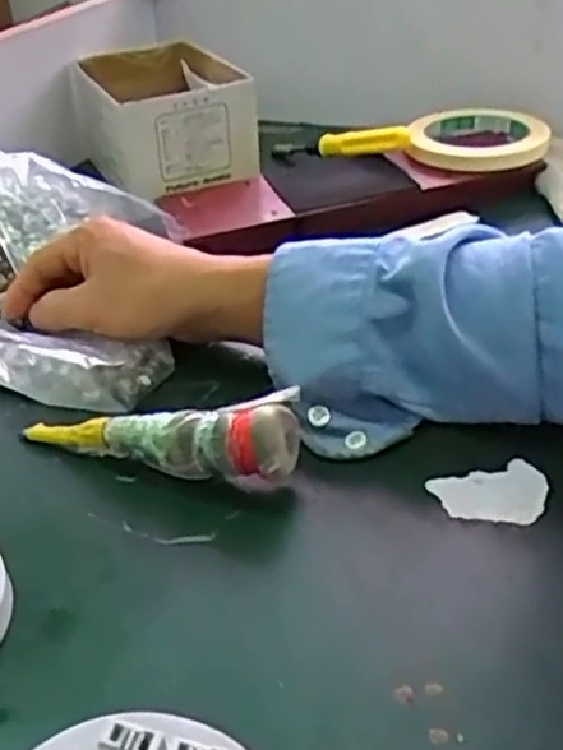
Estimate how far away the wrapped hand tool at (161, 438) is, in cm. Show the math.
Opposite edges: (24, 438), (297, 416)
True span across the line of sight ≈ 13.7 cm
Span in pixels = sqrt((297 - 24)^2 + (438 - 416)^2) = 274 px
Focal length ≈ 840 px
Distance from the camera = focal length * true span / span in pixels = 840 * 13.7 / 274 = 42.0 cm
